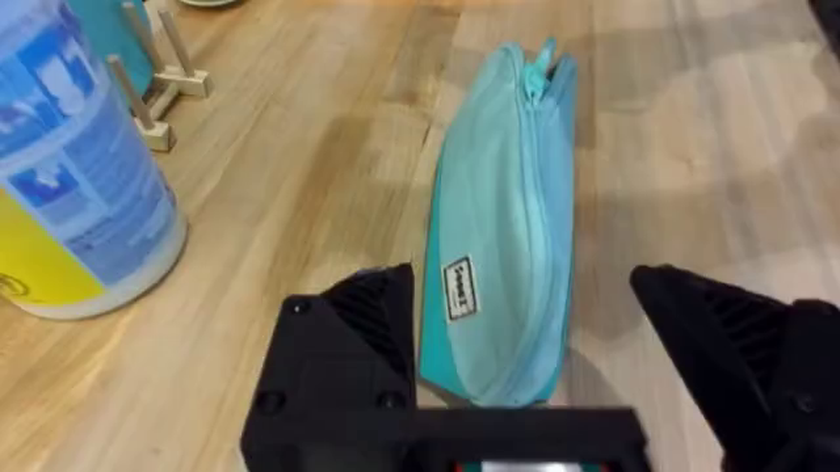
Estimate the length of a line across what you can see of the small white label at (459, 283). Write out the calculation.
True span ~ 3.0 cm
Edges: (457, 261), (463, 315)
Apparent span = sqrt((463 - 457)**2 + (315 - 261)**2) = 54 px
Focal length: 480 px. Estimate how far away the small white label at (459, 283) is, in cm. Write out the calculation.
Distance = focal length * true span / apparent span = 480 * 3.0 / 54 = 26.7 cm
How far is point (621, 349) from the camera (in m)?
0.286
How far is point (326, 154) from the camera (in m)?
0.368
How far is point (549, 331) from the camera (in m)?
0.218
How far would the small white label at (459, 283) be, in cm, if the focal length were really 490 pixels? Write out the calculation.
Distance = focal length * true span / apparent span = 490 * 3.0 / 54 = 27.2 cm
